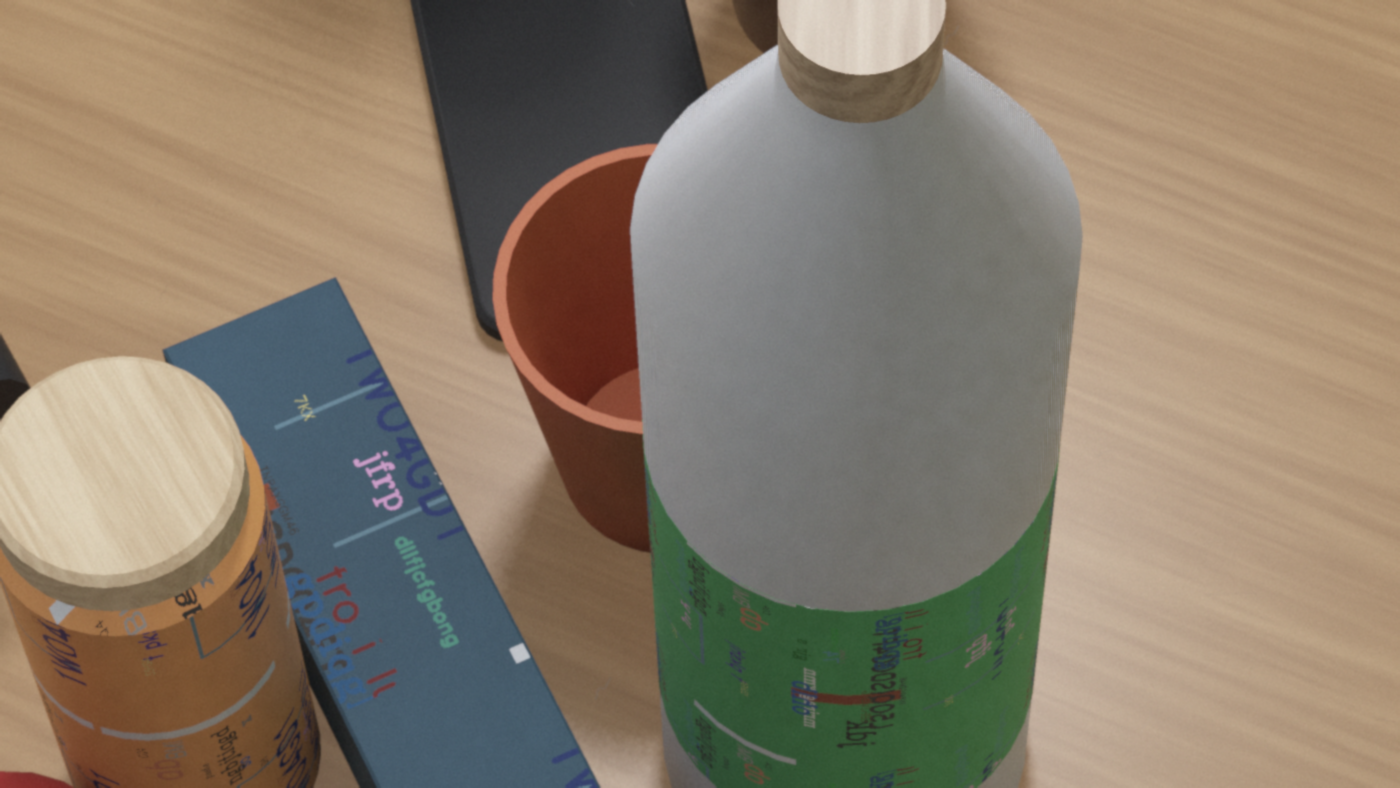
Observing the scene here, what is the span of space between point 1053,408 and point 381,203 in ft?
0.994

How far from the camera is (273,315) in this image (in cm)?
106.3

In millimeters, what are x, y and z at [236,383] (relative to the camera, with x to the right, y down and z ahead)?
(-113, -3, 1054)

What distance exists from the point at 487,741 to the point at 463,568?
0.149 feet

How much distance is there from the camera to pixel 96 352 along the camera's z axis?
1.103 metres

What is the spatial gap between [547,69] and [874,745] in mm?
257

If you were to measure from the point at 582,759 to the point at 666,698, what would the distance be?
0.025m

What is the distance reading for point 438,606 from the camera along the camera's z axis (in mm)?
1023

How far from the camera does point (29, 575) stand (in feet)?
2.984

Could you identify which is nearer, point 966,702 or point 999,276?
point 999,276

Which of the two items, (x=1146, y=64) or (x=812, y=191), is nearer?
(x=812, y=191)

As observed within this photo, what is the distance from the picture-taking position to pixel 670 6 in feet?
3.744

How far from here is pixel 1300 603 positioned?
1062mm

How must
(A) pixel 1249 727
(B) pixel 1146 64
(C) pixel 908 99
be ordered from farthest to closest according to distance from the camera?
(B) pixel 1146 64 → (A) pixel 1249 727 → (C) pixel 908 99

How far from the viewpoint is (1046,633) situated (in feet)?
3.475

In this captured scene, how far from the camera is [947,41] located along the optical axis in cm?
114.4

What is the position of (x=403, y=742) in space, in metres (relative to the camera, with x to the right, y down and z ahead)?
(-0.069, 0.081, 1.006)

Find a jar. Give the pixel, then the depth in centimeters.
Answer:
(151, 584), 90.4 centimeters
